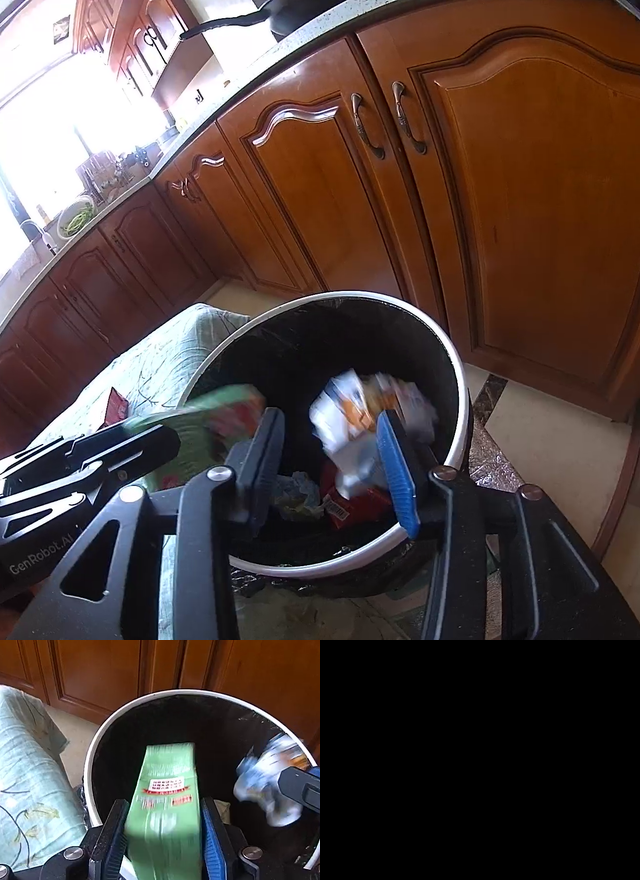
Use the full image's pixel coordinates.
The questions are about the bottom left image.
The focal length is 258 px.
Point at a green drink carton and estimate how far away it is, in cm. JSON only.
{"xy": [169, 775], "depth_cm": 13.1}
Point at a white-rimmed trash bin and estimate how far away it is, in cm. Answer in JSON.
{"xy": [91, 758], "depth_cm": 17.9}
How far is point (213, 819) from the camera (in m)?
0.098
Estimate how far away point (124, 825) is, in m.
0.102
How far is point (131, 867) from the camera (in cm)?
13.3
